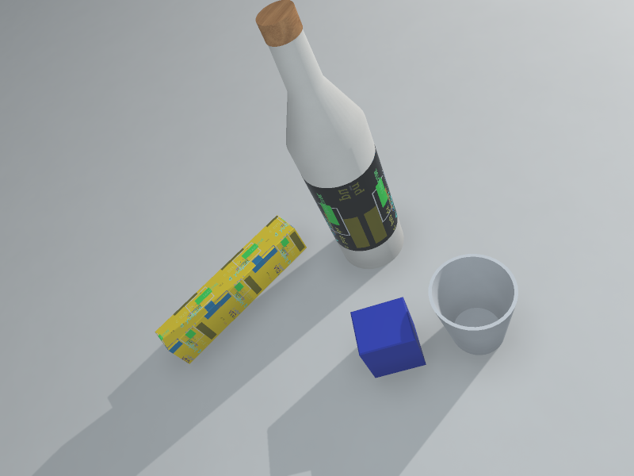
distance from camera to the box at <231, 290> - 21.1 inches
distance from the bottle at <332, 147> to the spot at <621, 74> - 17.0 inches
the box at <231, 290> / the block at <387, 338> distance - 8.0 inches
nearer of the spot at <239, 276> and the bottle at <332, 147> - the bottle at <332, 147>
